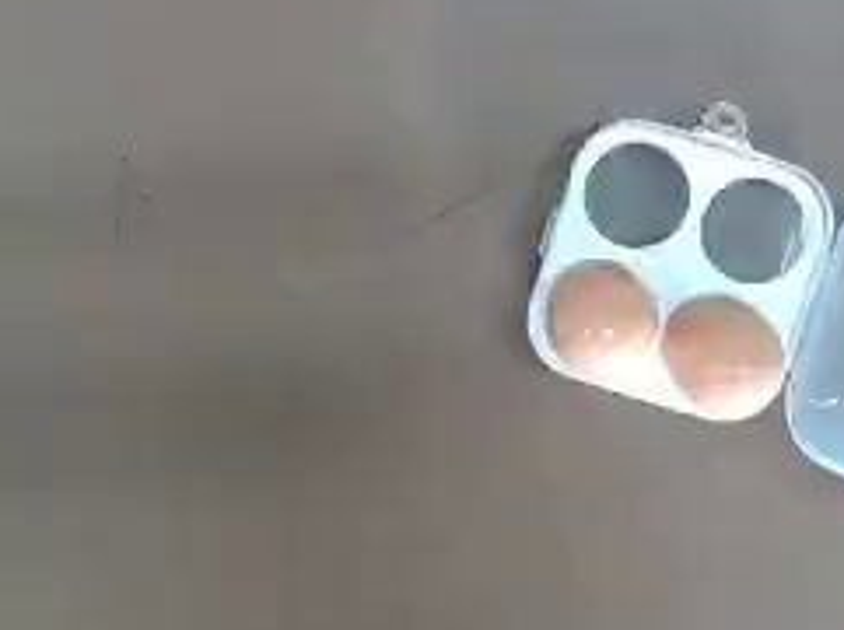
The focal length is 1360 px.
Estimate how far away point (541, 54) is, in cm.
54.1
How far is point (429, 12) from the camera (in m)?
0.542
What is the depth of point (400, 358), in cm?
55.9
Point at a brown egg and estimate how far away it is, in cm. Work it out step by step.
Location: (719, 348)
Opposite edges: (689, 306), (762, 409)
Apparent size = sqrt((762 - 689)^2 + (409 - 306)^2) = 126 px
True size: about 4.5 cm
Distance from the camera = focal length * true size / apparent size = 1360 * 4.5 / 126 = 48.6 cm
